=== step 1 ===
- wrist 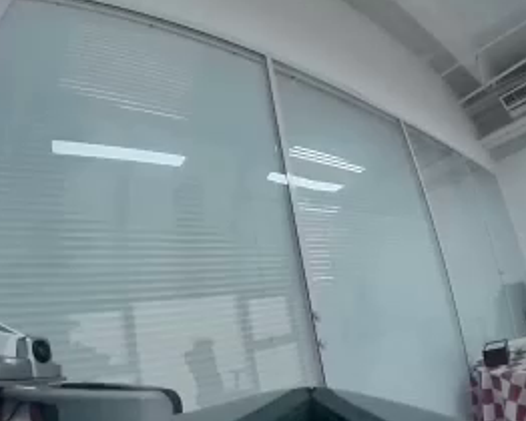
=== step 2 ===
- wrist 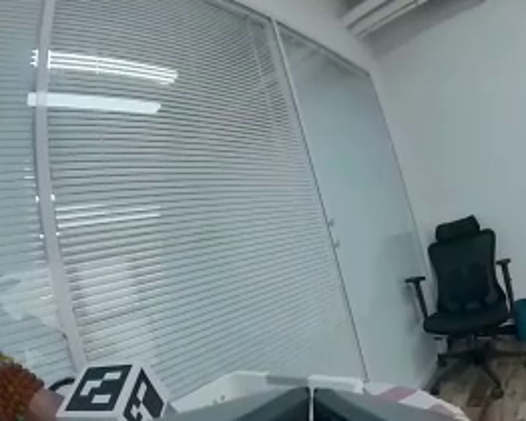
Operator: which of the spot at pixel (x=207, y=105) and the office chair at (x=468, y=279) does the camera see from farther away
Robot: office chair at (x=468, y=279)
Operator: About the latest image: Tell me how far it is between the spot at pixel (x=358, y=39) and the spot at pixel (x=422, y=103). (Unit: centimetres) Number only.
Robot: 77.5
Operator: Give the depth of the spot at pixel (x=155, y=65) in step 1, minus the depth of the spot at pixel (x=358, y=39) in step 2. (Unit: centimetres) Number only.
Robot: -122.7
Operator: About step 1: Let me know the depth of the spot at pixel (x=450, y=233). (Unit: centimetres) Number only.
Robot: 182.5
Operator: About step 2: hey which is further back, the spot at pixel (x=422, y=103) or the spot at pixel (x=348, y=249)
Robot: spot at pixel (x=422, y=103)
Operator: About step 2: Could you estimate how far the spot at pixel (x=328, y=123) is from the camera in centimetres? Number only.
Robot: 167.0
